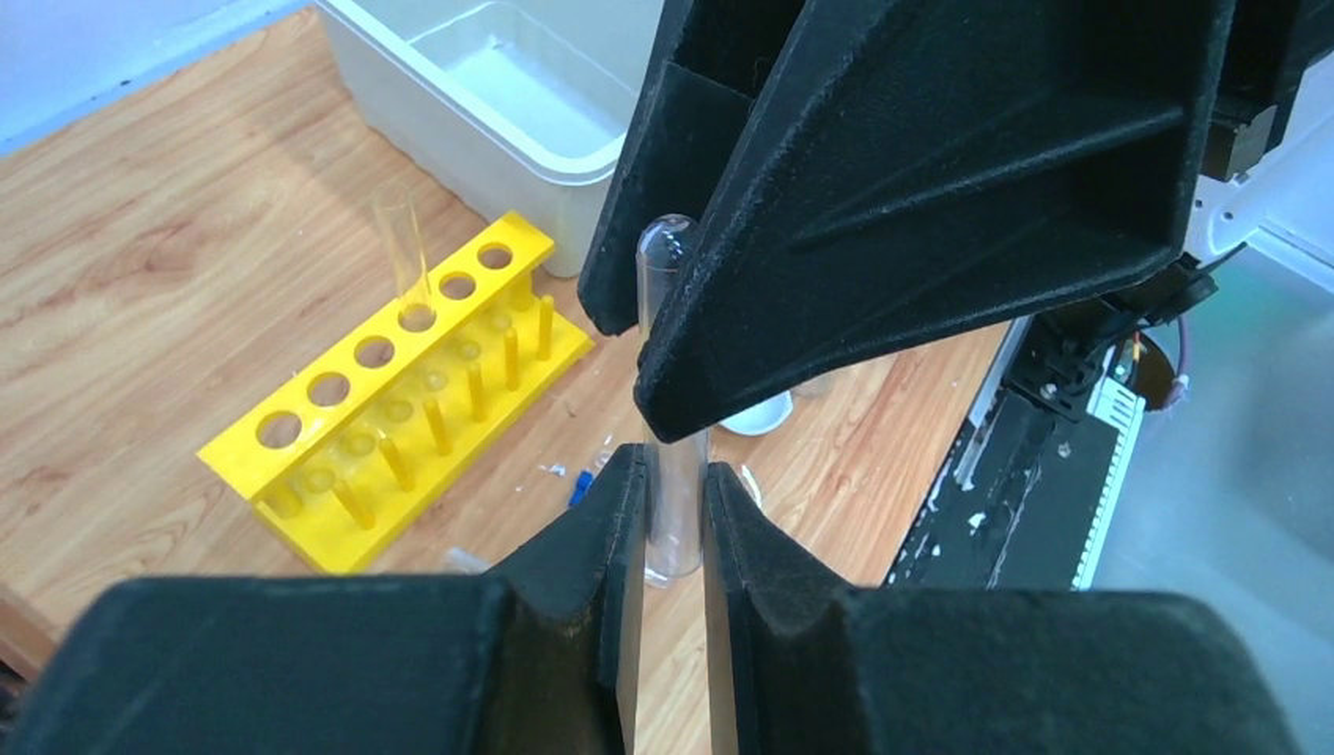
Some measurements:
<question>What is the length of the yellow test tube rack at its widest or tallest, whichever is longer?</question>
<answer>I'd guess 21.6 centimeters.</answer>
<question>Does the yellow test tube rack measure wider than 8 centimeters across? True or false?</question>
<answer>True</answer>
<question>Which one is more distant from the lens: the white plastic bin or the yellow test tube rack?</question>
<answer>Probably the white plastic bin.</answer>
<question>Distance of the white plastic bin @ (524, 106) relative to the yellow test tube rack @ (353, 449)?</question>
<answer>Around 35.5 centimeters, point to point.</answer>
